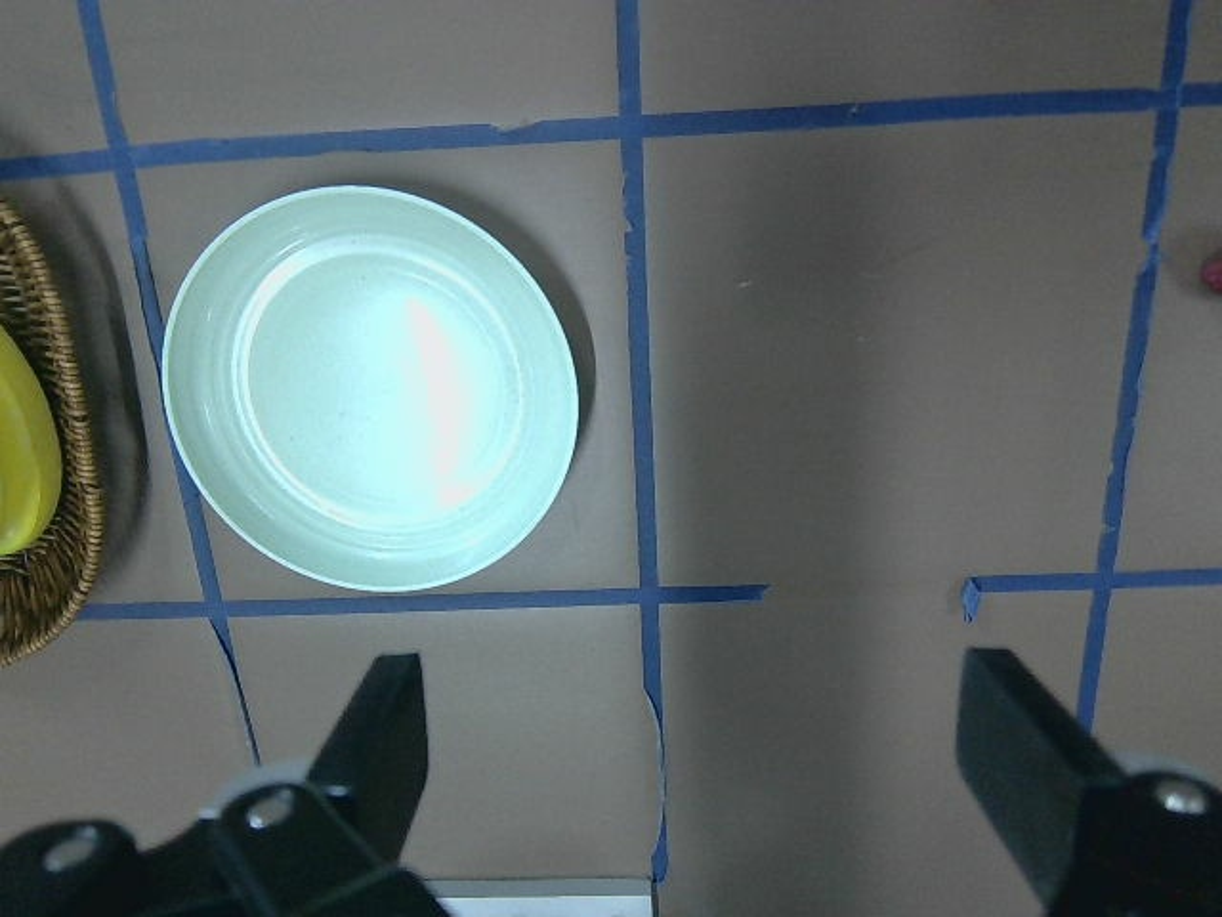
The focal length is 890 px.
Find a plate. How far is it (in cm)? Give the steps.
Position in the image: (371, 381)
Opposite edges: (218, 237), (521, 540)
Apparent size = √((521 - 218)² + (540 - 237)²) = 429 px
True size ≈ 19.7 cm
Depth = focal length × true size / apparent size = 890 × 19.7 / 429 = 40.9 cm
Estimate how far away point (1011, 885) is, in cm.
54.0
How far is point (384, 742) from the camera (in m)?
0.120
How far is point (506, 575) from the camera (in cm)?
48.0
